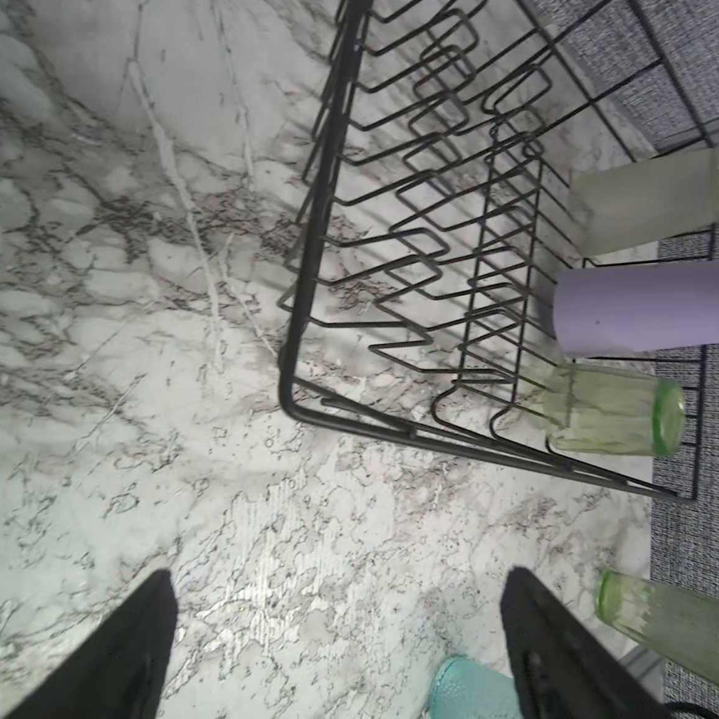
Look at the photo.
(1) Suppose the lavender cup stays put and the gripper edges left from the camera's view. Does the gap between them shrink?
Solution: No.
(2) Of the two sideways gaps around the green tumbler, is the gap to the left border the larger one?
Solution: Yes.
